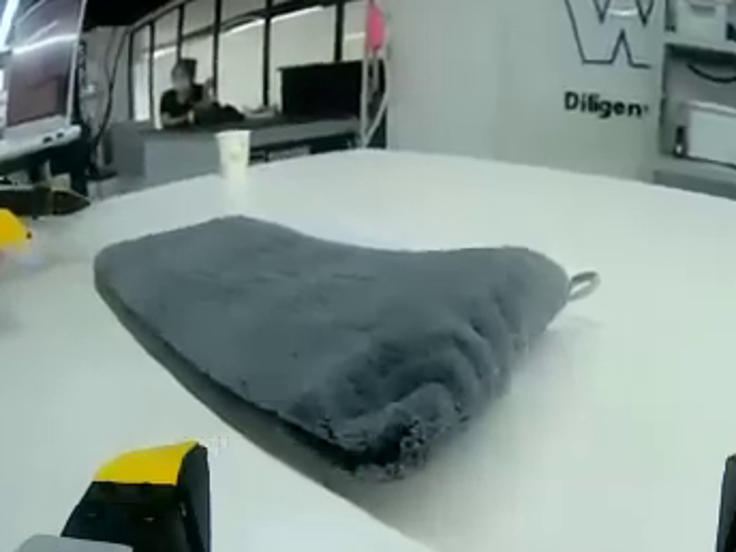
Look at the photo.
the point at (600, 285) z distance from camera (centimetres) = 33.6
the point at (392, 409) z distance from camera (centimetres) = 15.6
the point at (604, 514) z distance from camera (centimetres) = 14.0
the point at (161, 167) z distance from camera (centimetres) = 271.8
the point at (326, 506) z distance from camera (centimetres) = 16.0
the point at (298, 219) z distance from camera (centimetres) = 54.2
